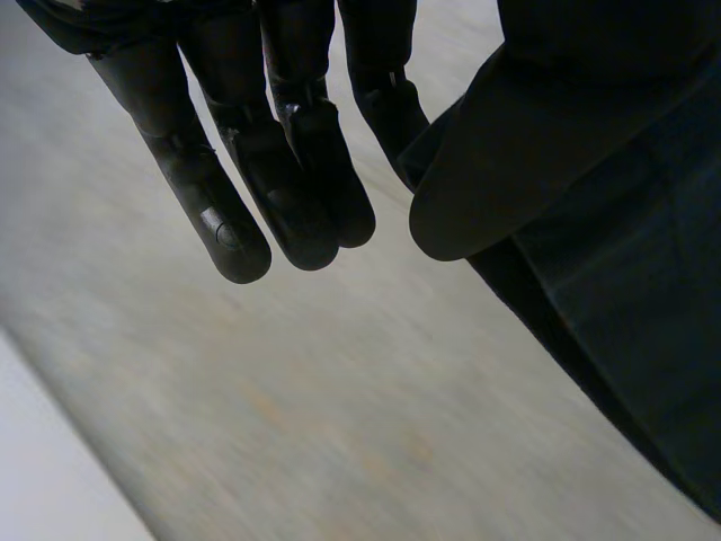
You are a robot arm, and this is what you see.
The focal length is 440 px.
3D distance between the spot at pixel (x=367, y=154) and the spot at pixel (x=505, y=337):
33 cm
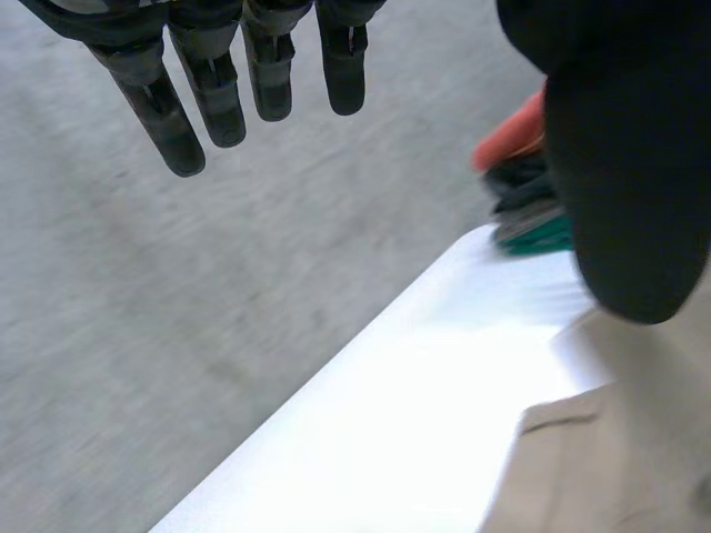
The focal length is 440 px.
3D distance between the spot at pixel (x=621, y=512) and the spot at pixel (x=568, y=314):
23 cm
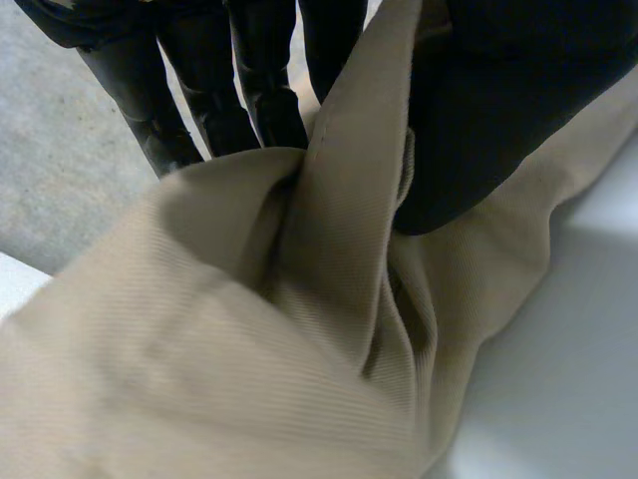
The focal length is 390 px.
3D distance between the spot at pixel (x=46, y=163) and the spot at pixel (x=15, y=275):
13 cm
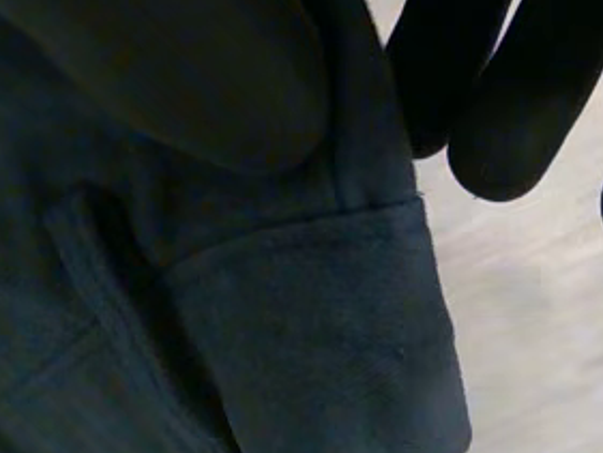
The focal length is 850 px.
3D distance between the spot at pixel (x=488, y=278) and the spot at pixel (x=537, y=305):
4 cm
